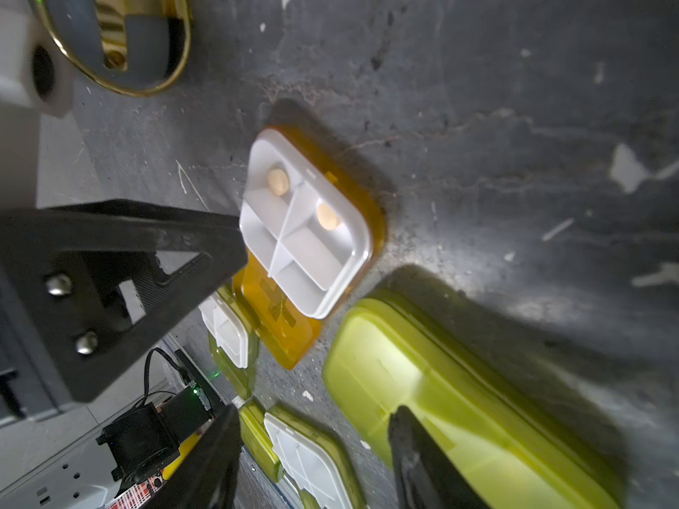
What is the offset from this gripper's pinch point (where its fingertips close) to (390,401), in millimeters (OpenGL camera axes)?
(27, -6, -24)

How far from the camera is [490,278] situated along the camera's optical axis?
3.86 inches

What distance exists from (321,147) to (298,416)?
218mm

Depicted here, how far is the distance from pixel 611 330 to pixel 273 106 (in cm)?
14.4

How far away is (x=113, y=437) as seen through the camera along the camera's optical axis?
371 mm

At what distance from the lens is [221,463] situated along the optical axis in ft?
0.222

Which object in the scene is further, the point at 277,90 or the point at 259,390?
the point at 259,390

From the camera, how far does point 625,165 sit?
69mm

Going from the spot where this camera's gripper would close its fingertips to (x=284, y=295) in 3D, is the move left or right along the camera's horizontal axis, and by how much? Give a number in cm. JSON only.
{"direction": "left", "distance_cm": 2.9}

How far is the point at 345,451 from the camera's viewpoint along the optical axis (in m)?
0.212

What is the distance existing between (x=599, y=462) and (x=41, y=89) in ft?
0.761

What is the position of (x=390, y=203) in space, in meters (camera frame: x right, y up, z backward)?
(0.019, 0.018, -0.112)

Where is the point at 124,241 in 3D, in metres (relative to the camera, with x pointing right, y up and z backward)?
(-0.080, 0.004, -0.101)

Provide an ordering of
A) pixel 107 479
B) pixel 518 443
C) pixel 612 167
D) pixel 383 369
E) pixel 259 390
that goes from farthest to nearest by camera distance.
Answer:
pixel 107 479 > pixel 259 390 > pixel 383 369 > pixel 518 443 > pixel 612 167

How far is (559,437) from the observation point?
9.5cm

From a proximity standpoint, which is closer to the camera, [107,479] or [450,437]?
[450,437]

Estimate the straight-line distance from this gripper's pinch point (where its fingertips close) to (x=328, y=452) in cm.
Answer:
14.0

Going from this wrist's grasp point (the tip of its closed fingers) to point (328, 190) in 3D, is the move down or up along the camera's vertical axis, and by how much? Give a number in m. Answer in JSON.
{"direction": "up", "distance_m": 0.074}

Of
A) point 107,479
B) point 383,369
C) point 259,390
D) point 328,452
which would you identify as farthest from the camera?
point 107,479

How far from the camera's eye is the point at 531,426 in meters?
0.094

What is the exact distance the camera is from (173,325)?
113mm

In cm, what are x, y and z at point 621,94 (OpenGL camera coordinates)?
(6.0, 3.2, -6.6)

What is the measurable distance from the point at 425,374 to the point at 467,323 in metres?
0.024

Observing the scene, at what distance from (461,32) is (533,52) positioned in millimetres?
19

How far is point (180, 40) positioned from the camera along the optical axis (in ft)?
0.473

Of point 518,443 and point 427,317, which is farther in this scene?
point 427,317

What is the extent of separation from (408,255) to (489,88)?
0.186 ft
